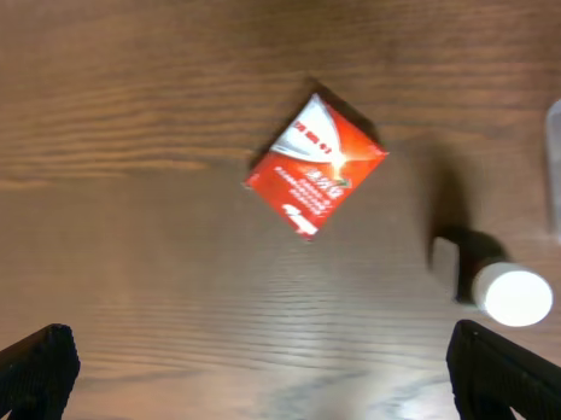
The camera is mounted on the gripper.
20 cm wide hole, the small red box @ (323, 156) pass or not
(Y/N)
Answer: Y
